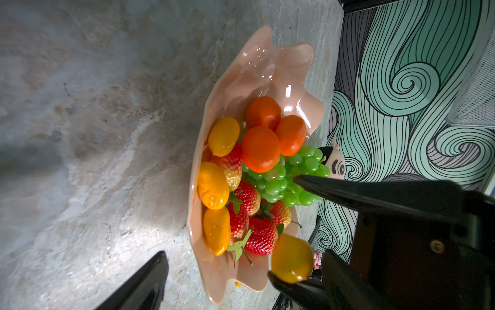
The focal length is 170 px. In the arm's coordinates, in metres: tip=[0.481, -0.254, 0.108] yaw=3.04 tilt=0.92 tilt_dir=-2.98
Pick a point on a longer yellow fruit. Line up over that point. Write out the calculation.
Longer yellow fruit: at (215, 218)
Going straight down, the gripper lands at: (193, 224)
Offset right in the image ≈ 0.023 m
Offset up in the image ≈ -0.009 m (as if seen from straight overhead; perspective puts the point's pixel above the landing spot)
Image right, in the arm's axes = (cos(yaw), sin(yaw)) = (cos(3.04), sin(3.04)) = (-0.995, 0.101)
Image up, in the arm's axes = (-sin(yaw), cos(yaw)) = (-0.101, -0.995)
Move = offset right × image right + offset up × image up = 0.023 × (-0.995, 0.101) + (-0.009) × (-0.101, -0.995) = (-0.022, 0.011) m
Goal = tip + move = (0.481, -0.254) + (-0.022, 0.011) = (0.459, -0.243) m
Distance to move = √((-0.022)² + 0.011²) = 0.025 m
Lined up to begin with (within 0.02 m)? 0.025 ≥ 0.02, so no
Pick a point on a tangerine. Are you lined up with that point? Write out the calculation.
Tangerine: at (260, 147)
Going straight down, the gripper lands at: (193, 224)
Offset right in the image ≈ 0.076 m
Offset up in the image ≈ 0.039 m
Image right, in the arm's axes = (cos(yaw), sin(yaw)) = (cos(3.04), sin(3.04)) = (-0.995, 0.101)
Image up, in the arm's axes = (-sin(yaw), cos(yaw)) = (-0.101, -0.995)
Move = offset right × image right + offset up × image up = 0.076 × (-0.995, 0.101) + 0.039 × (-0.101, -0.995) = (-0.080, -0.031) m
Goal = tip + move = (0.481, -0.254) + (-0.080, -0.031) = (0.401, -0.285) m
Distance to move = √((-0.080)² + (-0.031)²) = 0.086 m
Lined up (within 0.02 m)? 0.086 ≥ 0.02, so no
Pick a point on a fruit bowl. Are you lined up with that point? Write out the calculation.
Fruit bowl: at (267, 70)
Going straight down, the gripper lands at: (193, 224)
Offset right in the image ≈ 0.103 m
Offset up in the image ≈ 0.109 m
Image right, in the arm's axes = (cos(yaw), sin(yaw)) = (cos(3.04), sin(3.04)) = (-0.995, 0.101)
Image up, in the arm's axes = (-sin(yaw), cos(yaw)) = (-0.101, -0.995)
Move = offset right × image right + offset up × image up = 0.103 × (-0.995, 0.101) + 0.109 × (-0.101, -0.995) = (-0.113, -0.098) m
Goal = tip + move = (0.481, -0.254) + (-0.113, -0.098) = (0.368, -0.352) m
Distance to move = √((-0.113)² + (-0.098)²) = 0.150 m
Lined up (within 0.02 m)? 0.150 ≥ 0.02, so no
